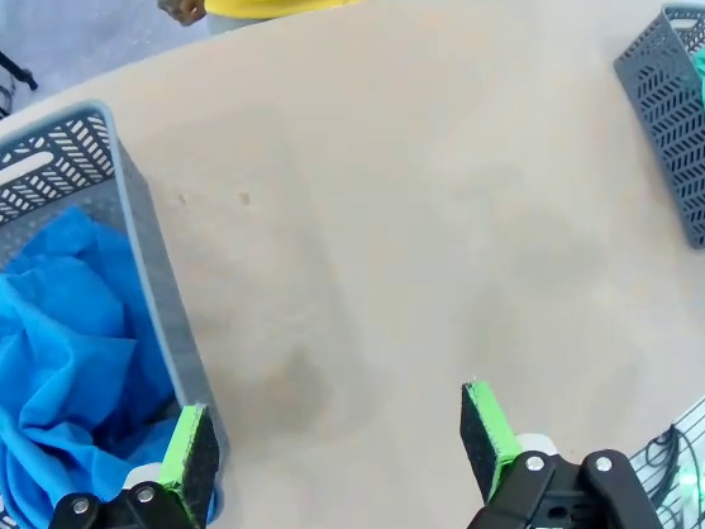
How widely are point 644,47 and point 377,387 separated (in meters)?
0.509

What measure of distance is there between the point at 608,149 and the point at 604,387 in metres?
0.278

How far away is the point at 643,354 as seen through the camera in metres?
0.449

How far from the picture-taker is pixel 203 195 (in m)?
0.406

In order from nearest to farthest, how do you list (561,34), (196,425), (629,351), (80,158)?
(196,425) → (80,158) → (629,351) → (561,34)

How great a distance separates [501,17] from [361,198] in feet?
1.009

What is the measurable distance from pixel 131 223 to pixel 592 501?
11.25 inches

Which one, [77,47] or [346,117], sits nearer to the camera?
[346,117]

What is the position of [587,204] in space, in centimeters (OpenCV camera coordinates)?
(26.4, -6.7, 46.4)

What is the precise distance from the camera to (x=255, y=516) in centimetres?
36.9

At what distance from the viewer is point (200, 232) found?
0.401 meters

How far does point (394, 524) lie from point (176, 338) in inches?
10.49

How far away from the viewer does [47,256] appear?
352 millimetres

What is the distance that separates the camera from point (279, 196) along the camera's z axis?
0.416 metres

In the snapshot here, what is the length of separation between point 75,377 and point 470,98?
450mm

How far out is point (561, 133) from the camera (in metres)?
0.474

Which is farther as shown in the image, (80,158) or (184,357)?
(80,158)

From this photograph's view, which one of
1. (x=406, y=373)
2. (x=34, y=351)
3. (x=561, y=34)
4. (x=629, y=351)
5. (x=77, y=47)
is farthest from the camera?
(x=77, y=47)

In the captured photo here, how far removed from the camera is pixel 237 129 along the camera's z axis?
0.420 metres

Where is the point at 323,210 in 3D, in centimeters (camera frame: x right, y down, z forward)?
(-2.7, -5.0, 42.0)

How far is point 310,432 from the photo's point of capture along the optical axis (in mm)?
389

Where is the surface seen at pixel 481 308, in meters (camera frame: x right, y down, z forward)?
(0.124, 0.042, 0.428)
